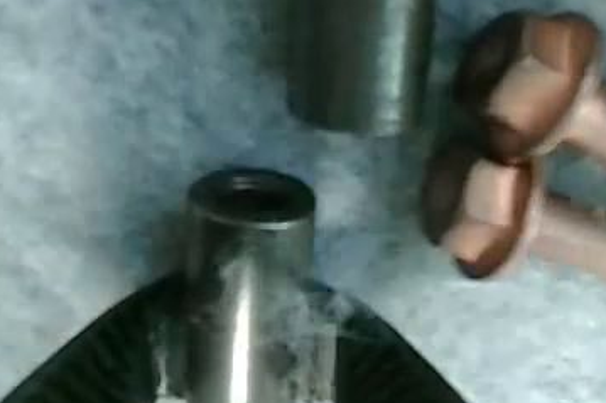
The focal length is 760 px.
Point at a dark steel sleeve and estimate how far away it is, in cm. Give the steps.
Position in the image: (247, 260)
Edges: (185, 297), (306, 303)
Span in the image = sqrt((306 - 185)^2 + (303 - 297)^2) = 121 px
True span: about 1.6 cm
Depth = focal length * true span / span in the image = 760 * 1.6 / 121 = 10.0 cm
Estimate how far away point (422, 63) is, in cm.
9.1
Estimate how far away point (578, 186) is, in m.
0.110
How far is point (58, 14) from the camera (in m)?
0.099
